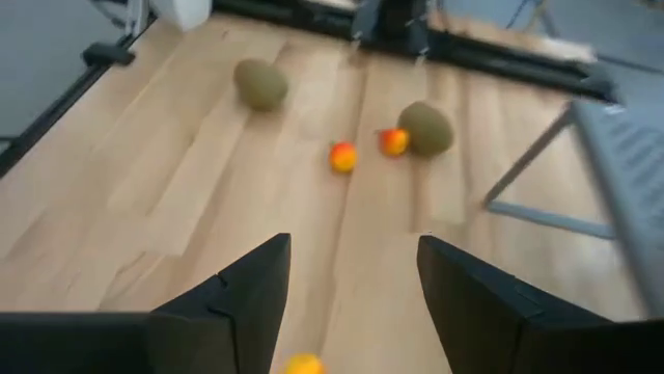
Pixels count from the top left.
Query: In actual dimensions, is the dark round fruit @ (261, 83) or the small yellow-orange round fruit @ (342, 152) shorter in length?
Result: The small yellow-orange round fruit.
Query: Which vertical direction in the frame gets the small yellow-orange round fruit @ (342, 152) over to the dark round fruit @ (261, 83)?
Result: Up.
